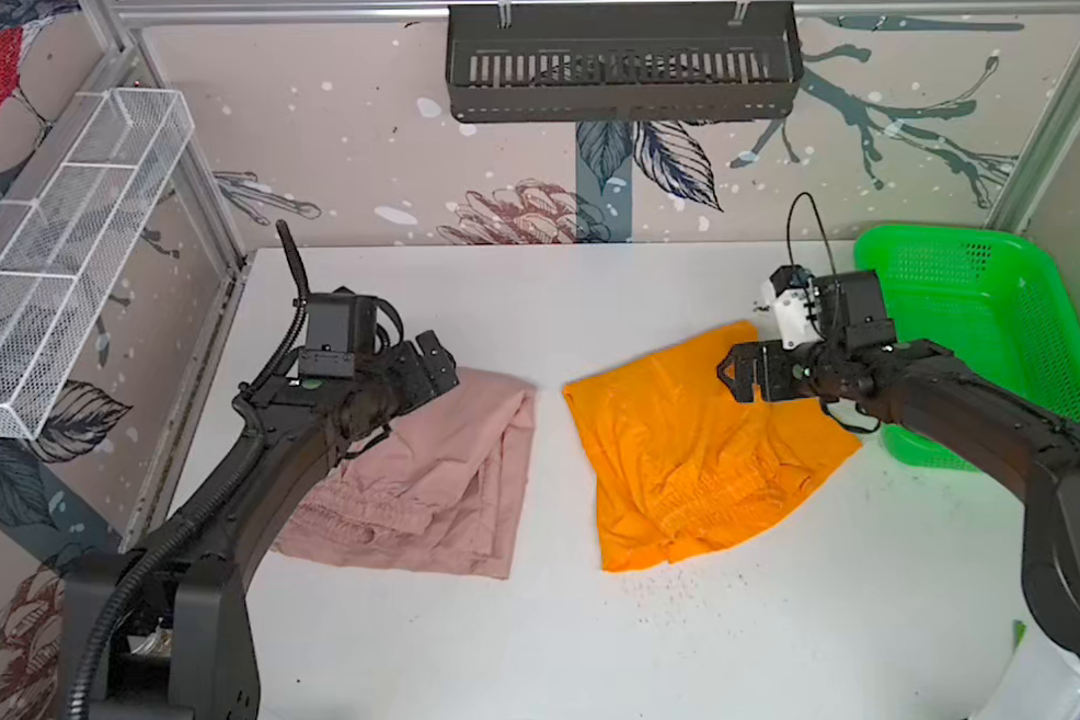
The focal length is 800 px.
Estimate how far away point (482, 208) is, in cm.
122.1
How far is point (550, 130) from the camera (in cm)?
111.8
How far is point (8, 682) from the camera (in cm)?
78.9
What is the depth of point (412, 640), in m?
0.876
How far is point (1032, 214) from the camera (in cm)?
118.0
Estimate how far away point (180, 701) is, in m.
0.438
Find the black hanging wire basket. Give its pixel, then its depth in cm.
(533, 69), 107.6 cm
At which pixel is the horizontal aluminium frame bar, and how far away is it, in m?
(138, 1), 0.929 m
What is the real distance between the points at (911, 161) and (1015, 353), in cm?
30.5
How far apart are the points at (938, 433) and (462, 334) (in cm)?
69.5
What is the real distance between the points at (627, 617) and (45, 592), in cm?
62.1
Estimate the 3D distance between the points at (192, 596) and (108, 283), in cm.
46.1
